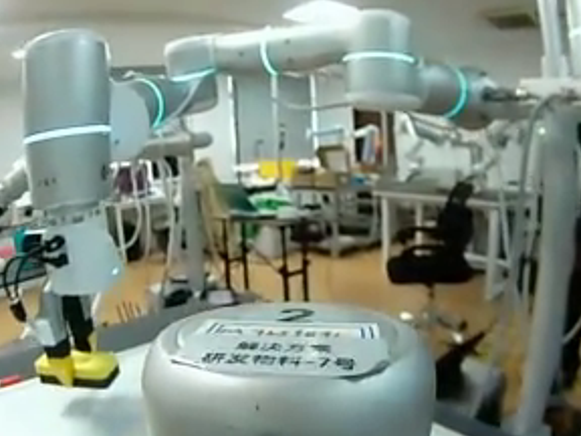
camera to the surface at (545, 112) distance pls roughly 86.1 cm
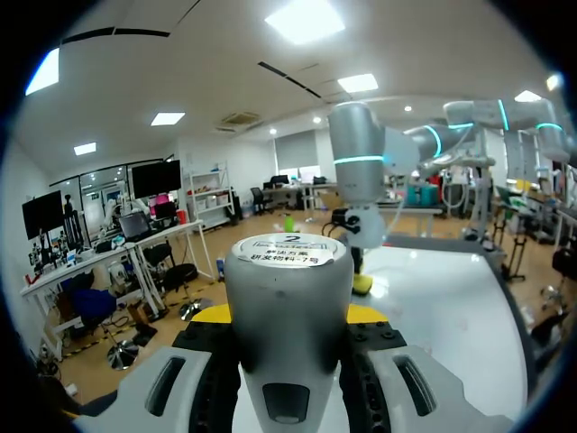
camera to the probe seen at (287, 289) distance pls roughly 6.0 cm
